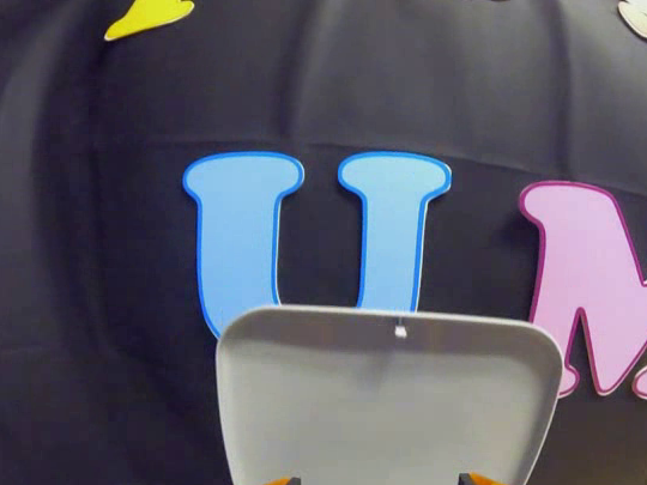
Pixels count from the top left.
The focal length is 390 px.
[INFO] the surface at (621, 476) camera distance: 0.357m
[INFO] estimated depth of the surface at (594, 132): 0.391m
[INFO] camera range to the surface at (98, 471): 0.526m
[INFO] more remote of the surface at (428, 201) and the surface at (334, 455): the surface at (428, 201)
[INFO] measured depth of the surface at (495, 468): 0.177m
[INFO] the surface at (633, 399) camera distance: 0.353m
